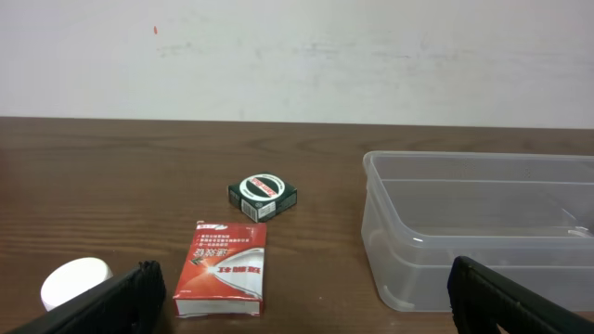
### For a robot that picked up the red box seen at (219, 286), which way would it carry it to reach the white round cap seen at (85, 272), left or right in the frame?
left

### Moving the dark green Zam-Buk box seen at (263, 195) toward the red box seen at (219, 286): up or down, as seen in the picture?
down

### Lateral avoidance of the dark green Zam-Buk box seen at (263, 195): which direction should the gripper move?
right

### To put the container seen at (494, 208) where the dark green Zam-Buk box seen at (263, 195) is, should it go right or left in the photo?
left

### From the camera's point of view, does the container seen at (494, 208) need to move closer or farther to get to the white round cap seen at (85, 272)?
closer

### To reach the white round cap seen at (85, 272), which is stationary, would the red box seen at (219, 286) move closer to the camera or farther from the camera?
closer

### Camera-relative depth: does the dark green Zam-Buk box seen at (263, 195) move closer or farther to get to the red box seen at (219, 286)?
closer

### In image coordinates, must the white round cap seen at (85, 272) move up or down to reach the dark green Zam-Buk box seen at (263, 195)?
up

